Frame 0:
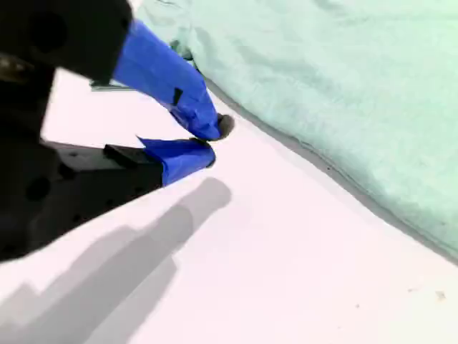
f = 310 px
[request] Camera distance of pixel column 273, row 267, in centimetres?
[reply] 12.2
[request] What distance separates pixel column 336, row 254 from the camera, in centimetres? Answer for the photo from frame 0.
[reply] 12.0
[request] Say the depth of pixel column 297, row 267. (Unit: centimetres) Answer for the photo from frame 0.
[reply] 12.0
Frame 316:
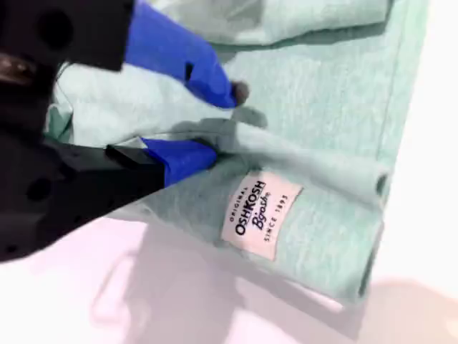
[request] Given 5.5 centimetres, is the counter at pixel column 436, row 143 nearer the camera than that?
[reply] nope
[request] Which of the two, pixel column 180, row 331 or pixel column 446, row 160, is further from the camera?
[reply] pixel column 180, row 331
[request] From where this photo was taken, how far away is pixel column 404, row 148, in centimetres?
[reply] 8.8
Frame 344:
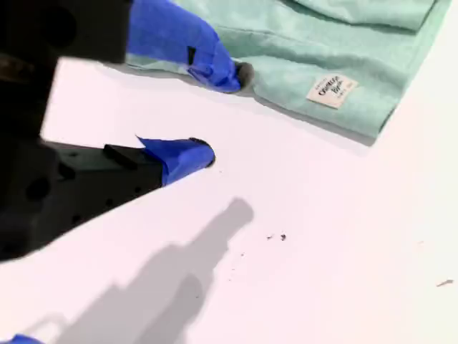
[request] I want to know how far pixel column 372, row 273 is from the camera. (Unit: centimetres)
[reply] 14.4
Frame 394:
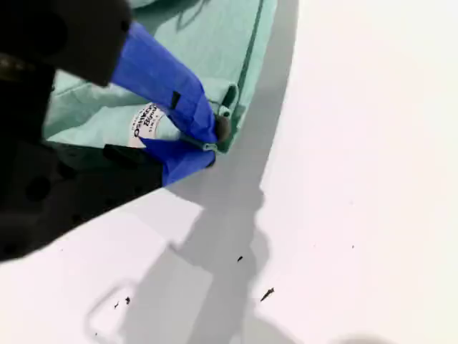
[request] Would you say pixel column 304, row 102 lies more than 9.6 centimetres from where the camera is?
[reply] yep
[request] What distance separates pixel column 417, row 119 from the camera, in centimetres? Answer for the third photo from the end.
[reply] 8.7
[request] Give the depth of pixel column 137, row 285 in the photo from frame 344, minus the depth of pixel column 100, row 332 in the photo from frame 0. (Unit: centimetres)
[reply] 5.1
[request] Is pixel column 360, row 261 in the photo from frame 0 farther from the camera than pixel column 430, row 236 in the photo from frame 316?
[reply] yep
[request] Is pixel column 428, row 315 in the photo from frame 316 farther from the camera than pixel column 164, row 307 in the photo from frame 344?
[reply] nope
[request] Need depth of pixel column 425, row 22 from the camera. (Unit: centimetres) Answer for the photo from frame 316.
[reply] 8.9
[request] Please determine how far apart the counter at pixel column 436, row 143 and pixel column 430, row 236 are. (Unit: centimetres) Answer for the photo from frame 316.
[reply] 2.7
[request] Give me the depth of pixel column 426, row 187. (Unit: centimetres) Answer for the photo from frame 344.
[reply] 15.6
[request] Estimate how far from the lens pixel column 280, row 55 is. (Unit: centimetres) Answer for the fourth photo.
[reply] 15.8
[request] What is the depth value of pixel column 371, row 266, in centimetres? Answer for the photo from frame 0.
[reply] 11.4
